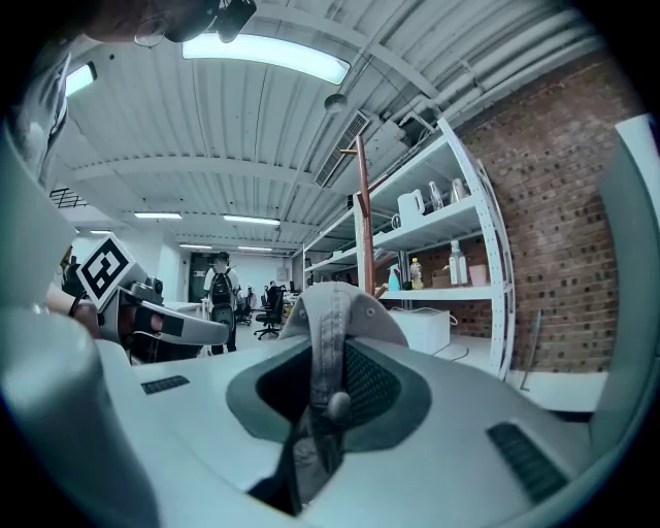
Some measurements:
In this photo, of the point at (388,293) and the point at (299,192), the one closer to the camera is the point at (388,293).
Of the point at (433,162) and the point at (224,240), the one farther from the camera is the point at (224,240).
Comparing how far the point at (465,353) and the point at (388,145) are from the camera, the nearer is the point at (465,353).
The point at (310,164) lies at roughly 2.16 m from the camera.
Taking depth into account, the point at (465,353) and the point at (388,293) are 0.65 m apart.
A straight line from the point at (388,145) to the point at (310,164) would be 1.21 m long.
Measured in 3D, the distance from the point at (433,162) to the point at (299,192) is 2.51 m.
